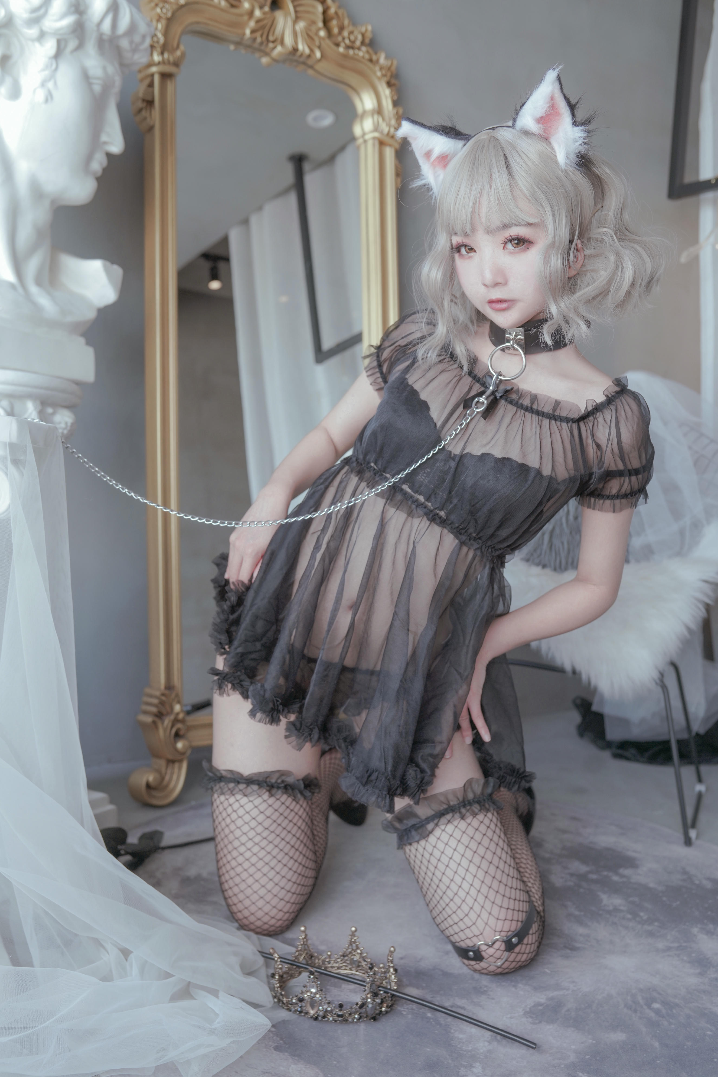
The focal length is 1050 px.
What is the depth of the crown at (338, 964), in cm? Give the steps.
Opposite edges: (271, 976), (396, 976)
Real span ≈ 15.6 cm
Span in pixels = 396 − 271 = 125 px
Distance from the camera = focal length × real span ÷ span in pixels = 1050 × 15.6 ÷ 125 = 131.0 cm
